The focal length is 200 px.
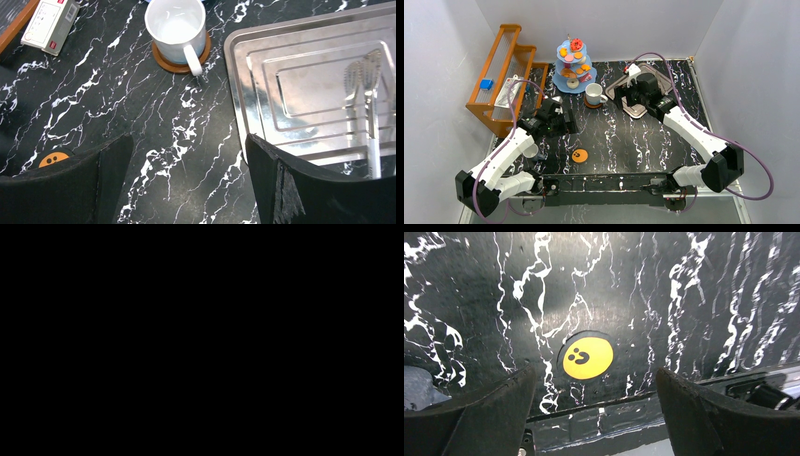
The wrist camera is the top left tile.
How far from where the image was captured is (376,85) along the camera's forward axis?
0.314m

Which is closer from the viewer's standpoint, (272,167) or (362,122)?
(272,167)

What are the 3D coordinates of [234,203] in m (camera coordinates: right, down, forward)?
(0.060, 0.149, 0.336)

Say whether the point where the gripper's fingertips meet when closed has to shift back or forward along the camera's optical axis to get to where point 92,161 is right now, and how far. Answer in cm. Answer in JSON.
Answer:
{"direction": "back", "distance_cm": 5.5}

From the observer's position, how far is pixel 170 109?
0.369m

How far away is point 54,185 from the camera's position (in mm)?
69

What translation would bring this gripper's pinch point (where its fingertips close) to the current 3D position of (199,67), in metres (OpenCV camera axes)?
(0.010, -0.084, 0.143)

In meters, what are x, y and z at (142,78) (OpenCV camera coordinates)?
(-0.106, -0.067, 0.382)

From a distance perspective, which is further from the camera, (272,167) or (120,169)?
(120,169)

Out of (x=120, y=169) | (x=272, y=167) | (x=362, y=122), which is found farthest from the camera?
(x=362, y=122)

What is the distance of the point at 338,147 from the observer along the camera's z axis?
1.100 ft

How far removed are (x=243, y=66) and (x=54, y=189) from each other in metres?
0.346

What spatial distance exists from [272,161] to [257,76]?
291 millimetres

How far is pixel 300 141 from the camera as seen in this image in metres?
0.342

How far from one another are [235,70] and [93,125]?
0.281m

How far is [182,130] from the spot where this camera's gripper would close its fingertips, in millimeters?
214

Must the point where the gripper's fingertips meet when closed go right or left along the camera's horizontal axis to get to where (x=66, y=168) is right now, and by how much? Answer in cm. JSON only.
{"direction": "left", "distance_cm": 4.6}

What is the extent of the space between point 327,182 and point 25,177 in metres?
0.098

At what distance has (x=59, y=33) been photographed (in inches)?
15.24

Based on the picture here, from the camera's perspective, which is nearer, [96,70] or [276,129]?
[276,129]

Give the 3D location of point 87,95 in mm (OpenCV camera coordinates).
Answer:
(-214, -36, 386)

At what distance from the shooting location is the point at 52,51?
0.385 meters

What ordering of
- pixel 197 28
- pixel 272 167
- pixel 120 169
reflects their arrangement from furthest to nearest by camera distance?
1. pixel 197 28
2. pixel 120 169
3. pixel 272 167

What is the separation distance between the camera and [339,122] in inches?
13.43

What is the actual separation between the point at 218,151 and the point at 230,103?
3.40 inches

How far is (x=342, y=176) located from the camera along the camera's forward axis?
7.1 centimetres

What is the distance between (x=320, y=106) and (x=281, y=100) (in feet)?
0.223
